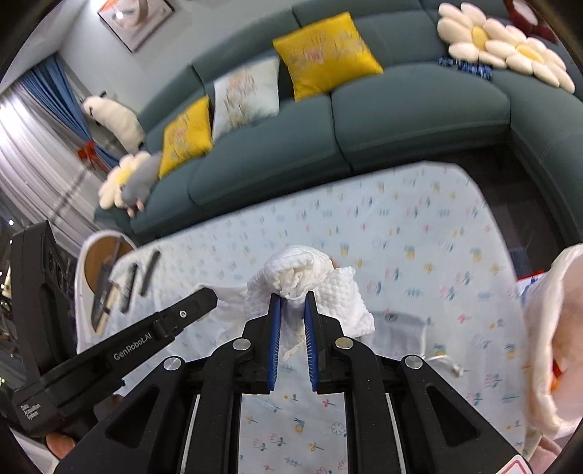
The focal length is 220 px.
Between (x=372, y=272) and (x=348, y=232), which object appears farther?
(x=348, y=232)

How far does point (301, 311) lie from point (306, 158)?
2.341 ft

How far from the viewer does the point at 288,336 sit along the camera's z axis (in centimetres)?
13.0

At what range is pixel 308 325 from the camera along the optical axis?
95mm

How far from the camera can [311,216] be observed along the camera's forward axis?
40.2 centimetres

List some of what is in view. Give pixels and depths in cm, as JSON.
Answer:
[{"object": "bench", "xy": [419, 233], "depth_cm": 28.6}, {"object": "white wad", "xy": [299, 270], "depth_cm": 11.7}]

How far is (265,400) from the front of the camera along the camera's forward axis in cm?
25.4

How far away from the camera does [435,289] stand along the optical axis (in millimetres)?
236

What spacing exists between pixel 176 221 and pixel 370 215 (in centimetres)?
106.2

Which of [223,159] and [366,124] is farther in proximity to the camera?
[223,159]

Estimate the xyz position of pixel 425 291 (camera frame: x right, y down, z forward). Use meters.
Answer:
(0.163, 0.058, 0.242)

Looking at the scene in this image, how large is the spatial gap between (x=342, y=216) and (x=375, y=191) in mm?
76

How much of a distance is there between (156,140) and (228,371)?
1.838m

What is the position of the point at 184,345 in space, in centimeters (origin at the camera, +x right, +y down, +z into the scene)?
(-21.2, 19.5, 37.2)

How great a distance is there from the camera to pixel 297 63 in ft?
2.655

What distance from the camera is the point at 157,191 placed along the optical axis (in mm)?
1125

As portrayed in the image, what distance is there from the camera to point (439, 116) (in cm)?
52.2

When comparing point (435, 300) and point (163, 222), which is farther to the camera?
point (163, 222)
